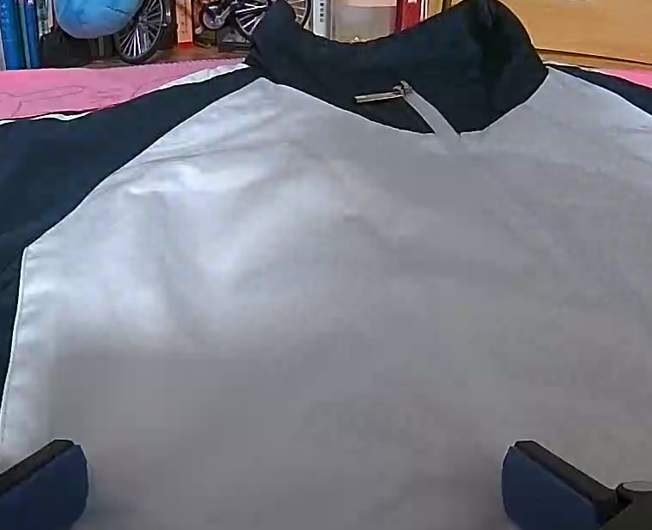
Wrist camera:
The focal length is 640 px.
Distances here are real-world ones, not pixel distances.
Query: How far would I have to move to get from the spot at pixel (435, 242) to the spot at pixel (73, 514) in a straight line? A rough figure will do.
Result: roughly 0.14 meters
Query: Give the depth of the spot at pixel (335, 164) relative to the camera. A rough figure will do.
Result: roughly 0.26 meters
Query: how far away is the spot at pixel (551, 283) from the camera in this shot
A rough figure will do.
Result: roughly 0.20 meters
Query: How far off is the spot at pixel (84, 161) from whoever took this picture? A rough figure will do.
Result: roughly 0.25 meters
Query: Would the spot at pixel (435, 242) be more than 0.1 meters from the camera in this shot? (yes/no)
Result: yes
